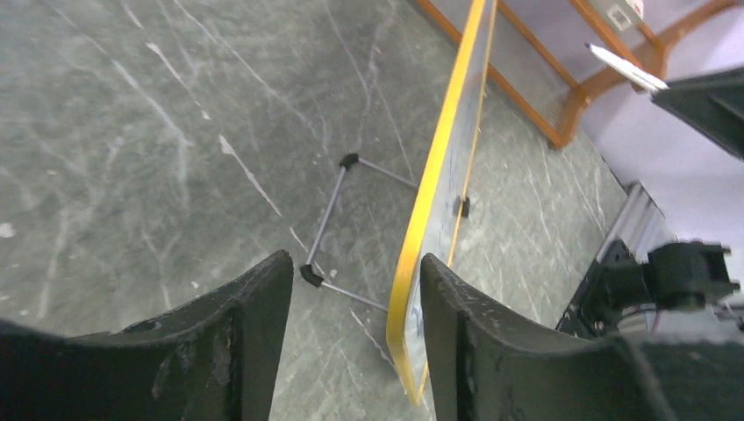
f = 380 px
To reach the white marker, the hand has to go right.
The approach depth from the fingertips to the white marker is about 0.21 m.
